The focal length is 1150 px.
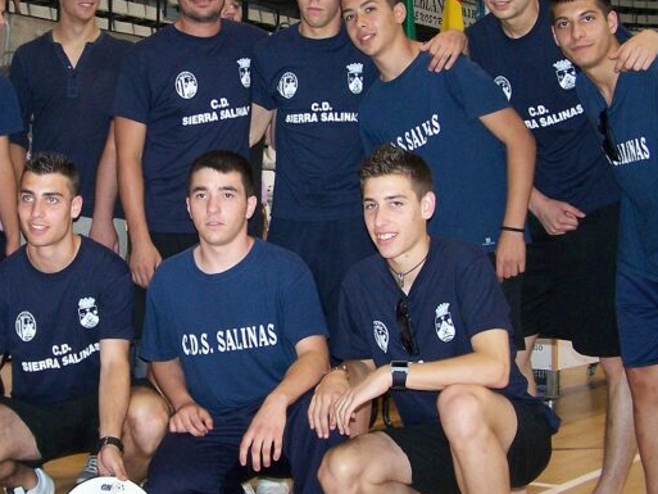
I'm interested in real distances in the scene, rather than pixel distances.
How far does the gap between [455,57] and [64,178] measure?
1281mm

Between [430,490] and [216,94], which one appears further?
[216,94]

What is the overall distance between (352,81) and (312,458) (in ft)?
4.50

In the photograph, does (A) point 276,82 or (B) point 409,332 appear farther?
(A) point 276,82

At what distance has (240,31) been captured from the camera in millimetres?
4146

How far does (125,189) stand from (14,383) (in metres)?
0.77

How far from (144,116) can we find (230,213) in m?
0.93

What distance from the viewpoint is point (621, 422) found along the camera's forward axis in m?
3.90

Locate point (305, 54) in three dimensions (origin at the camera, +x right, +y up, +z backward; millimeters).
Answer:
(-79, 664, -3956)

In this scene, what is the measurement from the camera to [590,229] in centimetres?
399

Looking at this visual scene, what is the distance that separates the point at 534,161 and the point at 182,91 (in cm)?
123

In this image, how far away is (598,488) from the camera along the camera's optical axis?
3.84m

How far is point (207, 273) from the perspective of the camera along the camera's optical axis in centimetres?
342

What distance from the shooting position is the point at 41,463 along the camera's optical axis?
11.8 ft

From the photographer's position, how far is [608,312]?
3.96 metres

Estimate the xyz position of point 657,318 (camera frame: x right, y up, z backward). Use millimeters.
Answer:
(977, -211, -3581)

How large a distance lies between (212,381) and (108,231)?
1.25m

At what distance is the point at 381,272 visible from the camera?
10.8 ft

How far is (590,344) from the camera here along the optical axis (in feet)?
13.1

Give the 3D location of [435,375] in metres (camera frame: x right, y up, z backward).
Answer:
(0.27, -0.33, -3.00)
